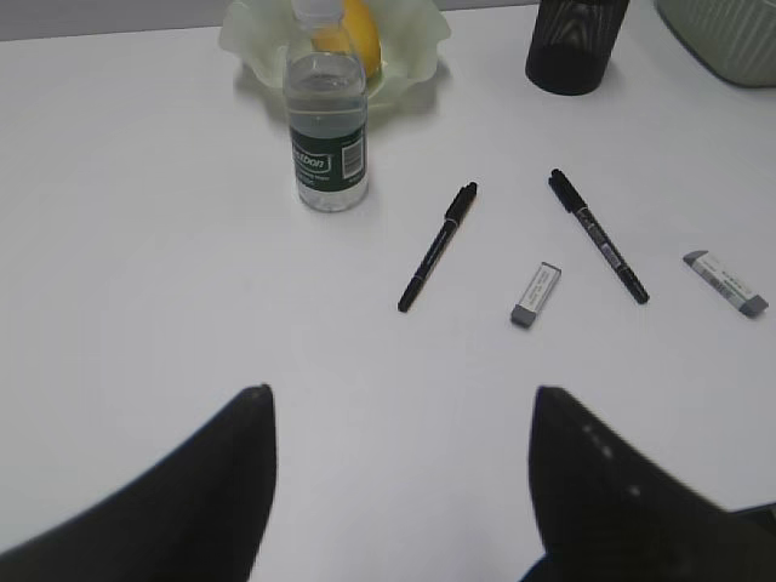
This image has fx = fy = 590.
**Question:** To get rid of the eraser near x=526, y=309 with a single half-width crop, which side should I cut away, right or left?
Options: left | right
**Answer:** right

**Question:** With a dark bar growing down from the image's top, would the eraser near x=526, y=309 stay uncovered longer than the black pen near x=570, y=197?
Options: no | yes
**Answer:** yes

